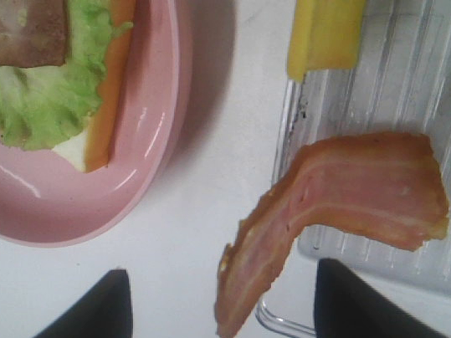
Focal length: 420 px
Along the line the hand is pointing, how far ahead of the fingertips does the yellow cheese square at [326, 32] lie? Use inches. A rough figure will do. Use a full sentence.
Looking down the gripper's axis, the fingertips are behind the yellow cheese square at [326, 32] by 2 in.
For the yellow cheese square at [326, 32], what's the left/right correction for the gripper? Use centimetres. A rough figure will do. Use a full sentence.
Seen from the wrist camera, the yellow cheese square at [326, 32] is offset from the fingertips by 4 cm right.
